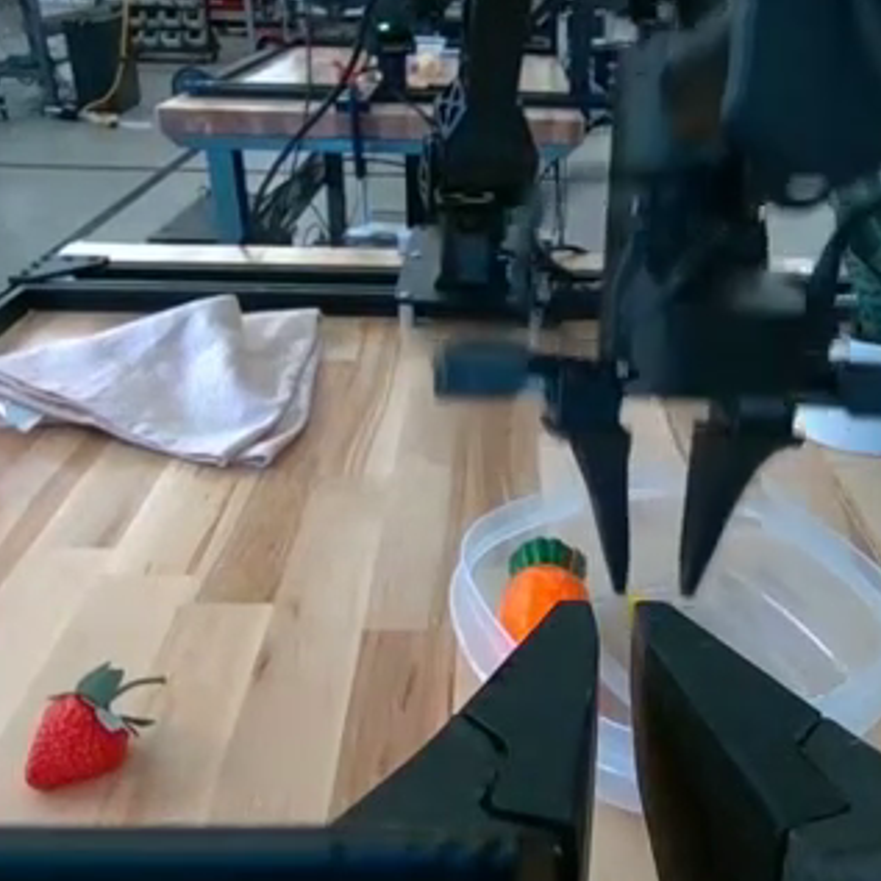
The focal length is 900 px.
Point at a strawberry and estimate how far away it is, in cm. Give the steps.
Location: (84, 735)
Endpoints: (51, 700), (126, 754)
Span in the image = √((126 - 51)² + (754 - 700)²) = 92 px
Physical span ≈ 3.3 cm
Depth = focal length · physical span / span in the image = 900 · 3.3 / 92 = 32.3 cm
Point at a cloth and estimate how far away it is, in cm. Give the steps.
Location: (190, 382)
Endpoints: (17, 353), (309, 393)
Span in the image = √((309 - 17)² + (393 - 353)²) = 295 px
Physical span ≈ 19.0 cm
Depth = focal length · physical span / span in the image = 900 · 19.0 / 295 = 58.0 cm
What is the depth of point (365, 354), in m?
0.67
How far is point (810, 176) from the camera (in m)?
0.26
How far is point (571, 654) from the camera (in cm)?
8.8
